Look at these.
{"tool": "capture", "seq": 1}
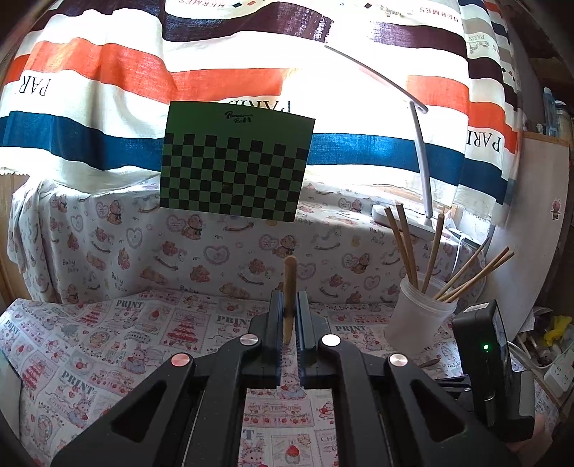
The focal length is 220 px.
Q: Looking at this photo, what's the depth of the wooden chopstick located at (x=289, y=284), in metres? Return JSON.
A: {"estimate_m": 0.108}
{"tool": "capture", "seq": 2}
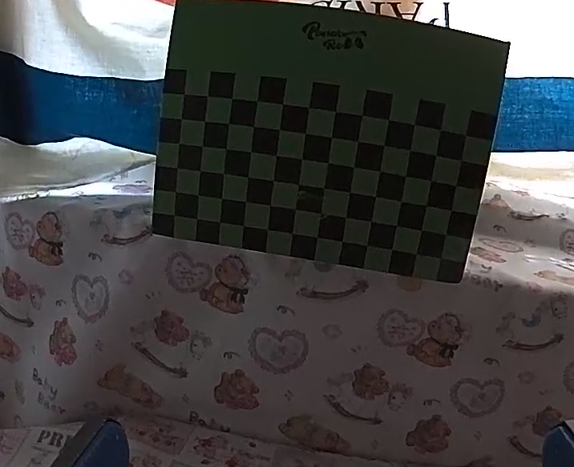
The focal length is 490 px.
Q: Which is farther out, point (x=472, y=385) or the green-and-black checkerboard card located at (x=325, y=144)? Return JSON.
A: {"estimate": "point (x=472, y=385)"}
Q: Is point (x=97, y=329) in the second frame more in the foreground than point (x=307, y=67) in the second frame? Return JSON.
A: {"estimate": false}
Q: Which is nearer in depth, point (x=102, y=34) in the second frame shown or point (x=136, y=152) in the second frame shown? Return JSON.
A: {"estimate": "point (x=102, y=34) in the second frame shown"}
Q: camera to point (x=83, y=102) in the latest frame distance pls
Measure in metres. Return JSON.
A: {"estimate_m": 0.316}
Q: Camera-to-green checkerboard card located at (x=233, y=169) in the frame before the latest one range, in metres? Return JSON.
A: {"estimate_m": 0.239}
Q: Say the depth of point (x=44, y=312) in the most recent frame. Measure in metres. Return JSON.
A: {"estimate_m": 0.324}
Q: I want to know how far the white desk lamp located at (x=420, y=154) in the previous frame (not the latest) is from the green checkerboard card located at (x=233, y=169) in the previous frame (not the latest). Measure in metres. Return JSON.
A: {"estimate_m": 0.326}
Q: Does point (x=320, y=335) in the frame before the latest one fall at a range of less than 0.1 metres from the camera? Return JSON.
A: {"estimate": true}
